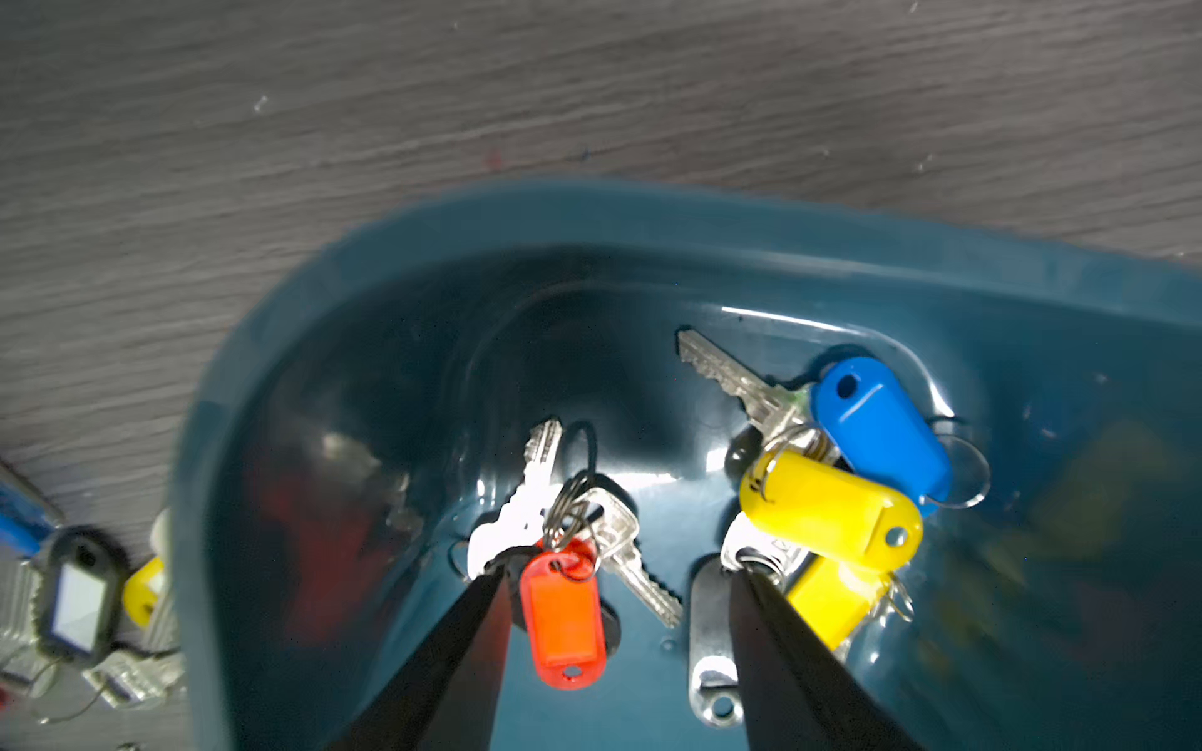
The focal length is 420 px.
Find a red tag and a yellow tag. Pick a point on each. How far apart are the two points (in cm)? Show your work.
Red tag: pixel (561, 603), depth ≈ 11.6 cm
Yellow tag: pixel (811, 504), depth ≈ 10.4 cm
Difference across the image ≈ 7.0 cm
Depth difference = 11.6 − 10.4 = 1.2 cm
Distance = √(difference across the image² + depth difference²) = √(7.0² + 1.2²) = 7.1 cm
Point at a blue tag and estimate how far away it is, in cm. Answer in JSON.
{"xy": [886, 442], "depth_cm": 10.5}
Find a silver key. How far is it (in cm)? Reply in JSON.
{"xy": [615, 530], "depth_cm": 12.0}
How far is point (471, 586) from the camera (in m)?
0.085
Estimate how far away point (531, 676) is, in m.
0.136
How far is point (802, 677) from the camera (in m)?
0.064
